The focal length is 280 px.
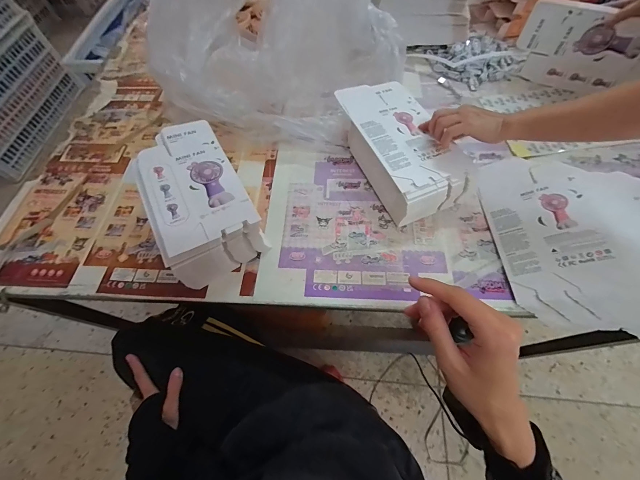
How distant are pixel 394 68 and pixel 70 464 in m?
1.538

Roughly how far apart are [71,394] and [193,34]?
1295 millimetres

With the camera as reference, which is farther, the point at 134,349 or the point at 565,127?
the point at 134,349

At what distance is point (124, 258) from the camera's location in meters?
0.477

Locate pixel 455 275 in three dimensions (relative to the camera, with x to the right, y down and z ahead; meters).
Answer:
(0.209, 0.054, 0.437)

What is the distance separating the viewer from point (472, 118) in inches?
16.41

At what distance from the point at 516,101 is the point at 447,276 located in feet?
1.461

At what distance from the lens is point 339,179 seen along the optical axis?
0.537m

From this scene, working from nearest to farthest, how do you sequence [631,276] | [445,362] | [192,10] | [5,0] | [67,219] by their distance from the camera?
1. [445,362]
2. [631,276]
3. [67,219]
4. [192,10]
5. [5,0]

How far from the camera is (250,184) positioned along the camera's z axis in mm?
540

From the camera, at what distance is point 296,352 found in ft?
3.326

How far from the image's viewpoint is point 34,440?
0.996m

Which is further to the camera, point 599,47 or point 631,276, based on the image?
point 599,47

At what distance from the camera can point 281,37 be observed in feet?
1.658

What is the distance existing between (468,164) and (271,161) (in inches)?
14.03

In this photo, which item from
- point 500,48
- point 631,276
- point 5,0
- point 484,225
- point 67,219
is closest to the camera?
point 631,276

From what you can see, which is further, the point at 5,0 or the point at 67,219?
the point at 5,0

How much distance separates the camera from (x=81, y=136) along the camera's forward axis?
24.10 inches

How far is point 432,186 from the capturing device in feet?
1.444

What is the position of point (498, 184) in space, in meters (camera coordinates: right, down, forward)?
(0.306, -0.094, 0.486)

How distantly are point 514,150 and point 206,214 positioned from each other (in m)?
0.564

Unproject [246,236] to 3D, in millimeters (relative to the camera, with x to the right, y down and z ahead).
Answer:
(-109, -5, 420)

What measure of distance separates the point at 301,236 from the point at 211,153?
207 millimetres
